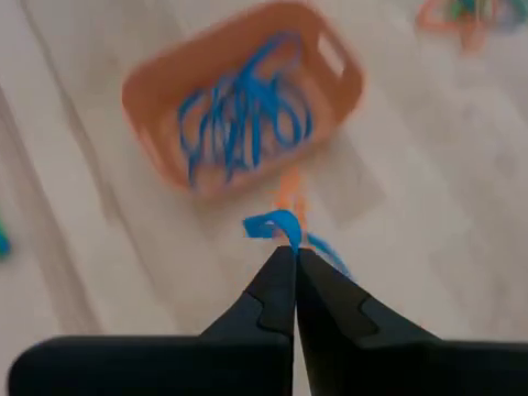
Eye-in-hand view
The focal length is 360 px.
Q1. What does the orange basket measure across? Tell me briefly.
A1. Around 157 mm, I'd say.

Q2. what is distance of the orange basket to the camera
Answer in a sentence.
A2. That's 272 mm.

